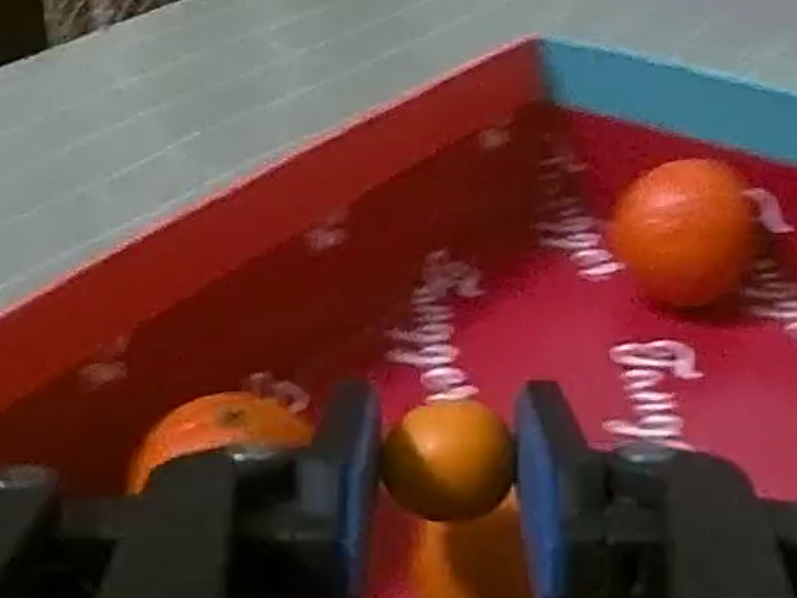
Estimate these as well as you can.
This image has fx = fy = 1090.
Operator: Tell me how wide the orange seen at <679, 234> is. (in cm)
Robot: Just about 3.7 centimetres.
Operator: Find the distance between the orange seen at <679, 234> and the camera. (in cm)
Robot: Roughly 27.5 centimetres.
